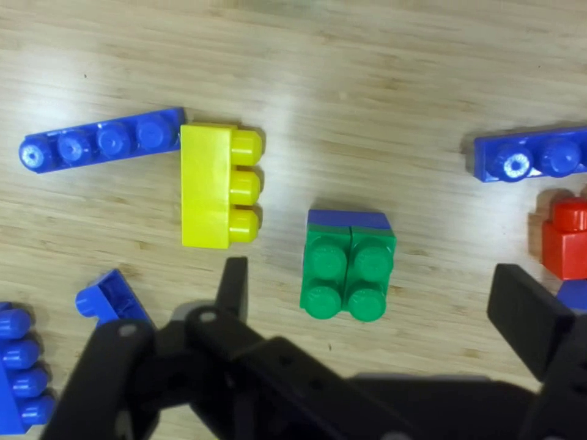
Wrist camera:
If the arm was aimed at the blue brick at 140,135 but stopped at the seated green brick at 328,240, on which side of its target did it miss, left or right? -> right
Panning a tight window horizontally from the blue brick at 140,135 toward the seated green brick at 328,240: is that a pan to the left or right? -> right
